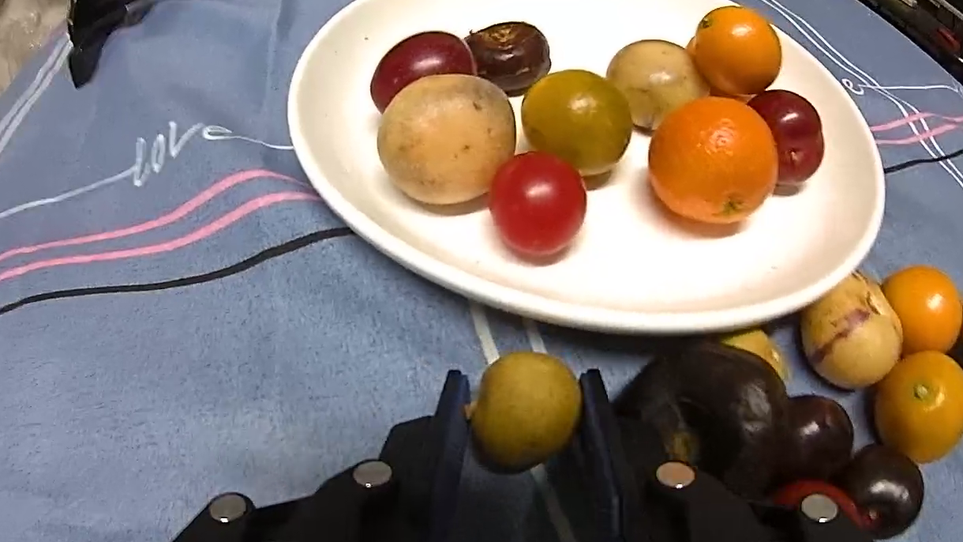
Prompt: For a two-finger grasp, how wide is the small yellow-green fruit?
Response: 25mm, roughly.

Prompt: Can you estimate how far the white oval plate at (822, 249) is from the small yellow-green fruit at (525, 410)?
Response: 121mm or so.

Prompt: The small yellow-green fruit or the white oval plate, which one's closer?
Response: The small yellow-green fruit is the nearer one.

